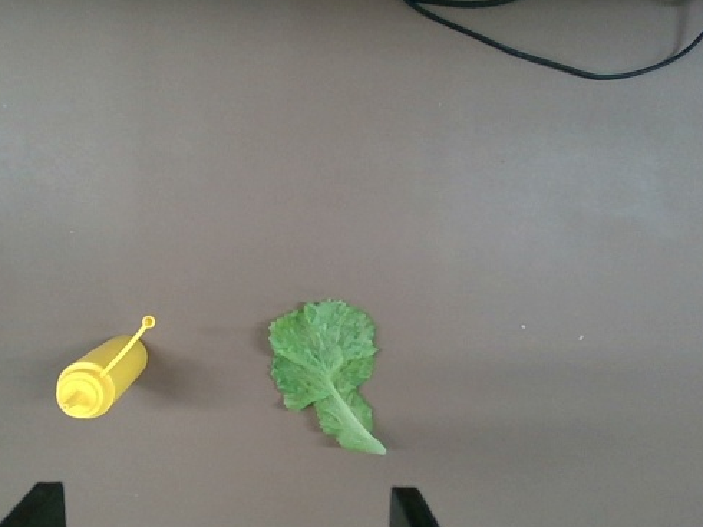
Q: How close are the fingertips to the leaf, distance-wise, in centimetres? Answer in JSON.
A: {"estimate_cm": 41.2}
